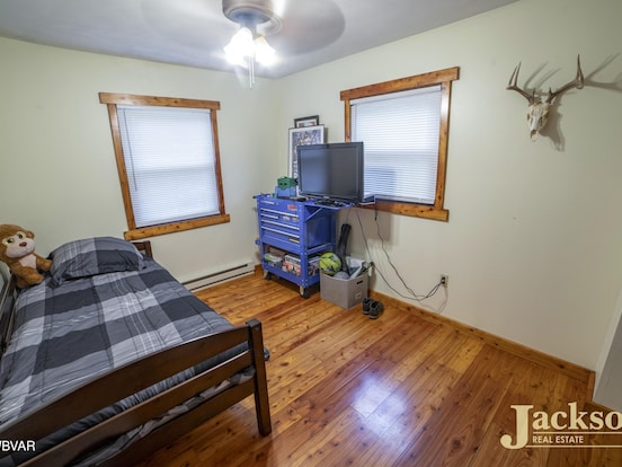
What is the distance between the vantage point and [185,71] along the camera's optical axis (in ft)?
9.62

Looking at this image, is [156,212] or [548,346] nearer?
[548,346]

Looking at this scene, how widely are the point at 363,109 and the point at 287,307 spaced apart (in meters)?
2.03

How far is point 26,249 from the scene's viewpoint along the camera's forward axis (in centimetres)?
207

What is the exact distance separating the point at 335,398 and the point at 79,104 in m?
3.00

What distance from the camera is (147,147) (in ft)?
9.31

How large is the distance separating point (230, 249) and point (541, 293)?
9.71 feet

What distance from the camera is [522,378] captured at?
1992 millimetres

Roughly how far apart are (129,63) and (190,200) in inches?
52.0

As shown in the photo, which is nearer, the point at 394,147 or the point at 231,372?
the point at 231,372

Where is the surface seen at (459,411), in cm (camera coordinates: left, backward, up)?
(-86, -174, -103)

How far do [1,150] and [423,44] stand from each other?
3.28 meters

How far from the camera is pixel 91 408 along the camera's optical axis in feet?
3.33

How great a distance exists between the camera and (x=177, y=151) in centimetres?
303

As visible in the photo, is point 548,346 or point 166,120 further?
point 166,120

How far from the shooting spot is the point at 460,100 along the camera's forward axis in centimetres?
219

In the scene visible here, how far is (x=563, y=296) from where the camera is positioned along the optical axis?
6.51 ft

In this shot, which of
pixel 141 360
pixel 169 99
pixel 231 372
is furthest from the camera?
pixel 169 99

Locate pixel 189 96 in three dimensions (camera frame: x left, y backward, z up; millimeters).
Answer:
(1231, -3000, 1388)

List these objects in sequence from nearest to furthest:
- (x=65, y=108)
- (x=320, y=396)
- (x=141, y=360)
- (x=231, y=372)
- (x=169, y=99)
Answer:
(x=141, y=360) < (x=231, y=372) < (x=320, y=396) < (x=65, y=108) < (x=169, y=99)

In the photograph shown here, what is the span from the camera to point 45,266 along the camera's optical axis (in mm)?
2245

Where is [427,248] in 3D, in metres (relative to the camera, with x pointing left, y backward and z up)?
(-1.01, -2.59, -0.13)

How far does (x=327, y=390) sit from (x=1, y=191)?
110 inches
